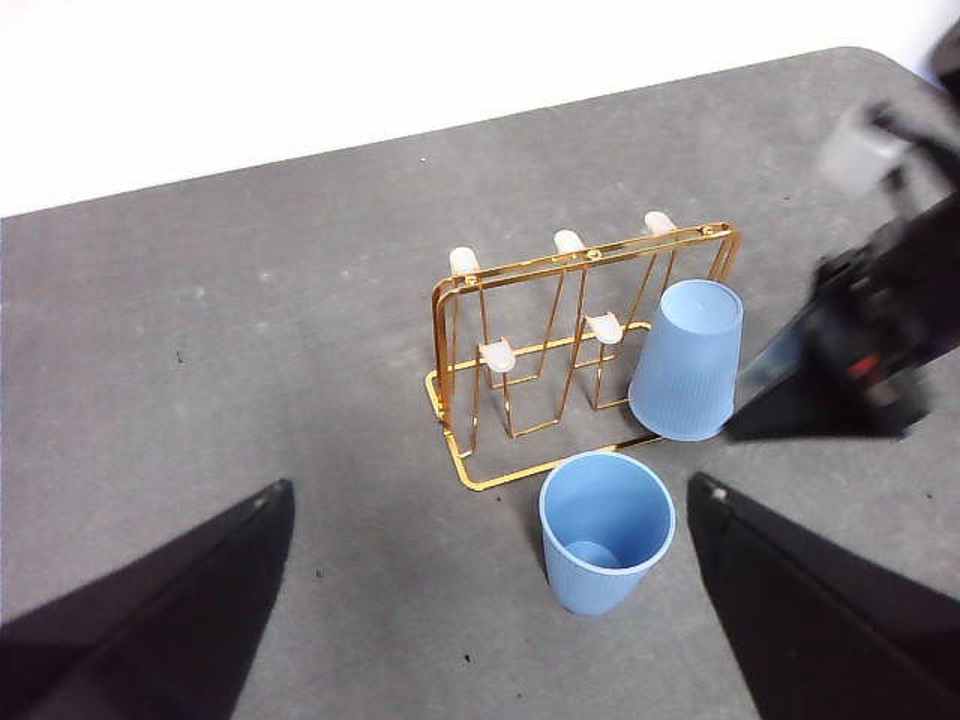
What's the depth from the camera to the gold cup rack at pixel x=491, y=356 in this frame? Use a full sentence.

From the lens, the gold cup rack is about 45.5 cm away.

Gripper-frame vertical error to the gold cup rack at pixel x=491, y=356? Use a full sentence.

For the arm to point straight at the gold cup rack at pixel x=491, y=356, its up/down shift in the tool frame is 8.5 cm down.

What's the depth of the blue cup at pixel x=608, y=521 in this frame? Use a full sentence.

From the lens, the blue cup at pixel x=608, y=521 is about 48.2 cm away.

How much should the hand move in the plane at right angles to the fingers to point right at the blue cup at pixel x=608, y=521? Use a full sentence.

Relative to where the gripper currently aims, the blue cup at pixel x=608, y=521 lies 8.3 cm right and 20.3 cm down.

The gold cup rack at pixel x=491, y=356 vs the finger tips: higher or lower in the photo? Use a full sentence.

The gold cup rack at pixel x=491, y=356 is higher in the photo.

